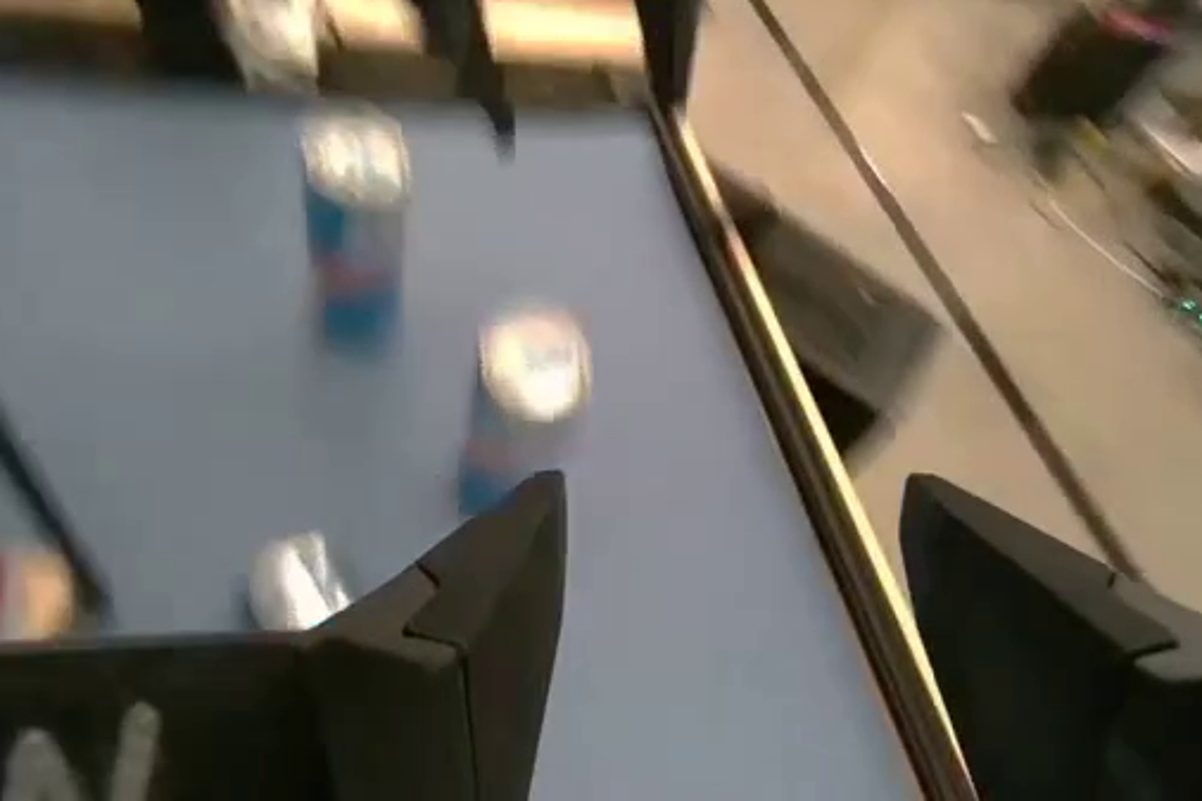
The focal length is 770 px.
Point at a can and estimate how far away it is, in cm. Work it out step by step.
Pixel: (533, 376)
Opposite edges: (471, 404), (574, 420)
Size in pixels = √((574 - 471)² + (420 - 404)²) = 104 px
Actual size ≈ 5.0 cm
Distance from the camera = focal length × actual size / size in pixels = 770 × 5.0 / 104 = 37.0 cm
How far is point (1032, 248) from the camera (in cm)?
245.8
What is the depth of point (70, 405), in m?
0.401
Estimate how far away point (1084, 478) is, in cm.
186.2
